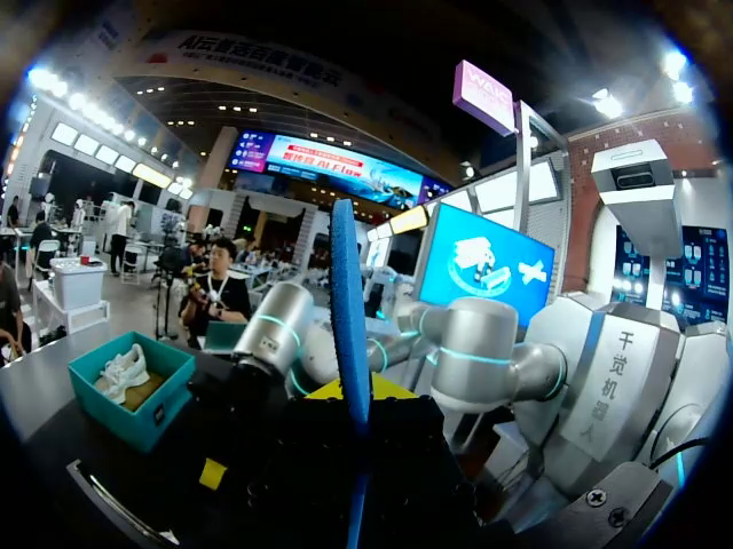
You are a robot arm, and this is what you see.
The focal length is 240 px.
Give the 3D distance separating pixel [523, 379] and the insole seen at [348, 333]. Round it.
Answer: About 0.4 m apart.
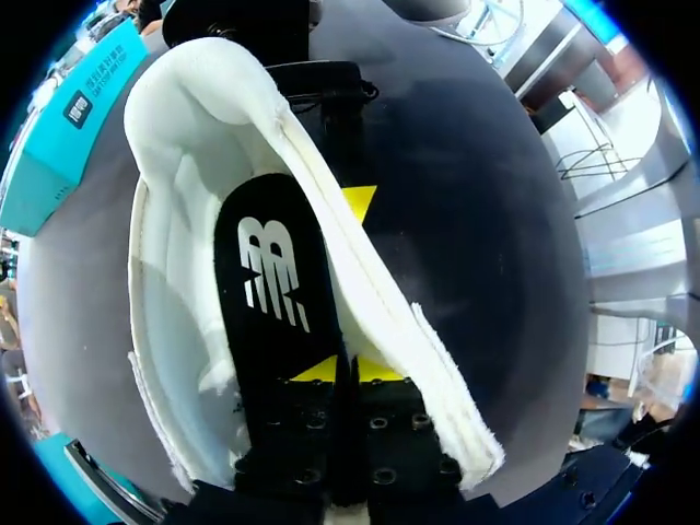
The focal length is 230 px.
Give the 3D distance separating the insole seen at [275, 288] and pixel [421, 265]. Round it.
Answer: About 0.1 m apart.
